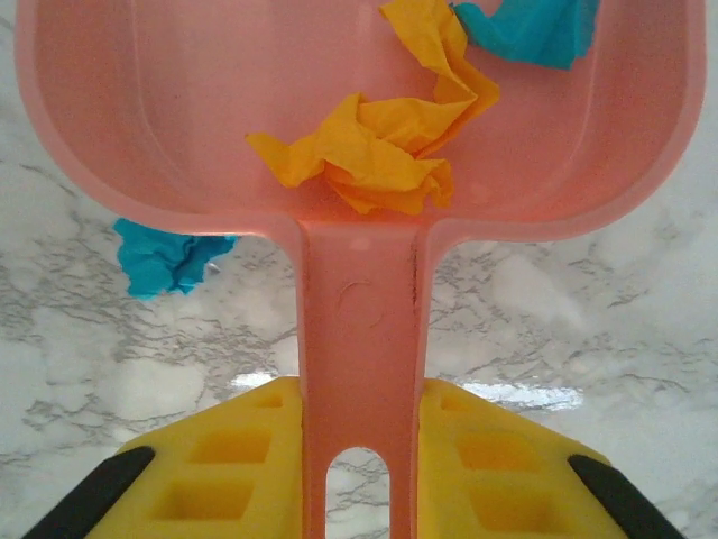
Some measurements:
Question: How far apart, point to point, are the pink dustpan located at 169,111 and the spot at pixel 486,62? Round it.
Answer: Approximately 9 cm

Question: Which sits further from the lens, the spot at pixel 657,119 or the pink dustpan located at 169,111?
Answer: The pink dustpan located at 169,111

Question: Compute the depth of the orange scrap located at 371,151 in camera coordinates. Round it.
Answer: Approximately 10 cm

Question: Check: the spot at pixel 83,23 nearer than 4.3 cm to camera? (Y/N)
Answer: N

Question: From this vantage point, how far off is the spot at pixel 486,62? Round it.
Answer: Approximately 12 cm

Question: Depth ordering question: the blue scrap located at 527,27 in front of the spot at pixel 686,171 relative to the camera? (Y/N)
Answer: Y

